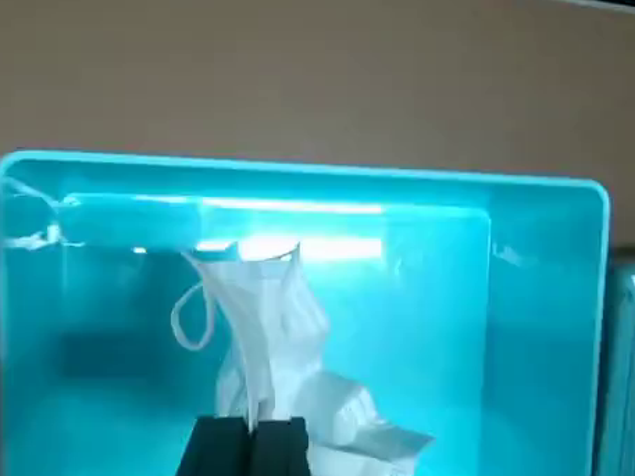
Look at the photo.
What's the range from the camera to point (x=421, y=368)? approx. 0.393 meters
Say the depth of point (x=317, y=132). approx. 0.372 meters
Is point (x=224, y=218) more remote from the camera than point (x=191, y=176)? yes
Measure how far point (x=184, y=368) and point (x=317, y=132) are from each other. approx. 0.182 meters
